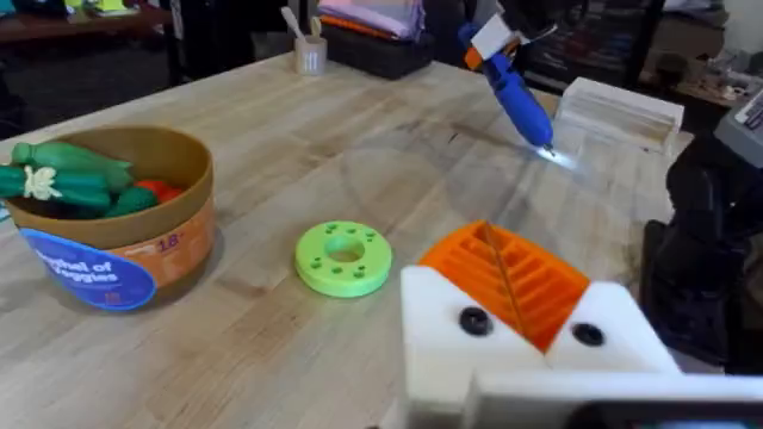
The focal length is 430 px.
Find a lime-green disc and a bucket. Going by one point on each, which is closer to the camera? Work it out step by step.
Lime-green disc: pixel (342, 257), depth ~ 40.7 cm
Bucket: pixel (125, 261), depth ~ 29.7 cm
Comparison: 29.7 < 40.7
Closer to the camera: bucket
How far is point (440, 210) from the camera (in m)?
0.507
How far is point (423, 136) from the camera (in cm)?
66.5
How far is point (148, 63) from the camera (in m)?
3.029
